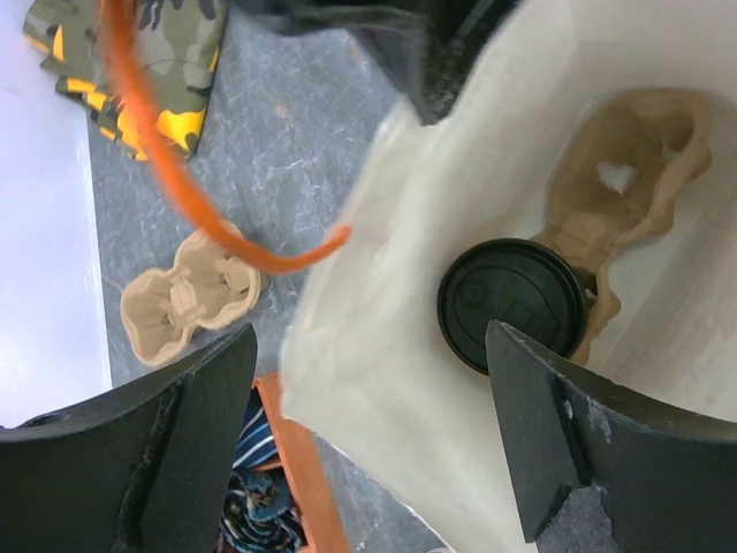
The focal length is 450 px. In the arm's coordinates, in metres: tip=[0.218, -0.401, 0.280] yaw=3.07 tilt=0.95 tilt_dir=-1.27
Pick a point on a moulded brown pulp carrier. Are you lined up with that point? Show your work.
Moulded brown pulp carrier: at (645, 151)
Where the gripper would land if lowered straight down: (478, 304)
Error right in the image ≈ 0.095 m
Error up in the image ≈ 0.106 m
Image right, in the arm's axes = (cos(yaw), sin(yaw)) = (cos(3.07), sin(3.07)) = (-0.997, 0.072)
Image up, in the arm's axes = (-sin(yaw), cos(yaw)) = (-0.072, -0.997)
Move = error right * image right + error up * image up = 0.095 * (-0.997, 0.072) + 0.106 * (-0.072, -0.997) = (-0.102, -0.099) m
Target = tip + move = (0.218, -0.401) + (-0.102, -0.099) = (0.116, -0.500) m
Distance to move = sqrt((-0.102)^2 + (-0.099)^2) = 0.142 m
Lined up (within 0.02 m)? 0.142 >= 0.02, so no
